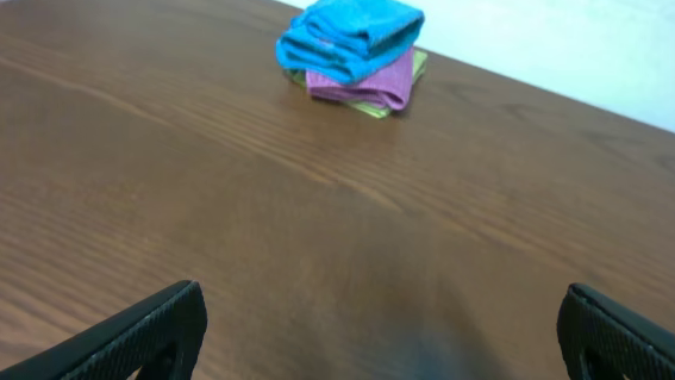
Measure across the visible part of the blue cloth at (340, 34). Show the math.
Actual span ~ 11.6 cm
Endpoints: (296, 17), (399, 57)
Span in pixels = sqrt((399 - 296)**2 + (57 - 17)**2) = 110 px
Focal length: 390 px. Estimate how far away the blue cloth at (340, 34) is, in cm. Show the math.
Depth = focal length * actual span / span in pixels = 390 * 11.6 / 110 = 41.1 cm
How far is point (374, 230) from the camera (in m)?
0.31
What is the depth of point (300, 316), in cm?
24.1
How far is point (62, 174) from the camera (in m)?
0.28
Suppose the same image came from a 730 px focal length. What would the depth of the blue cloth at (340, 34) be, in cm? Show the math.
Depth = focal length * actual span / span in pixels = 730 * 11.6 / 110 = 77.0 cm
